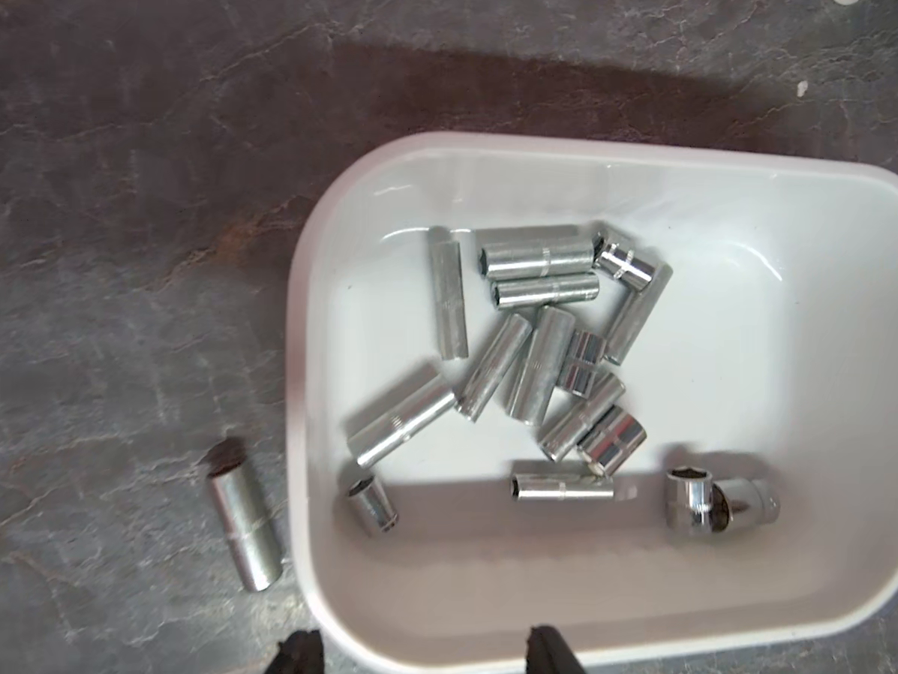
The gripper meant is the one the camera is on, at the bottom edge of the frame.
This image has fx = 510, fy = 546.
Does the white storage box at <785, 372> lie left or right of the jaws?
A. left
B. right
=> B. right
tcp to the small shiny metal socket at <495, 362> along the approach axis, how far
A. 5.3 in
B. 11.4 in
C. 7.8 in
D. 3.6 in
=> A. 5.3 in
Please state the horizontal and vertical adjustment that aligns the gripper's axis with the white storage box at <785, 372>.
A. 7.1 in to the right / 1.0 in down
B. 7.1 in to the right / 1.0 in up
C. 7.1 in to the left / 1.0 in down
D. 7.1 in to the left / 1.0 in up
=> A. 7.1 in to the right / 1.0 in down
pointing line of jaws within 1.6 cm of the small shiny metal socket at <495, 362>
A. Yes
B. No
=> B. No
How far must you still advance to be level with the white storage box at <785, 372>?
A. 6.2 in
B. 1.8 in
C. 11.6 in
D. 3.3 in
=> A. 6.2 in
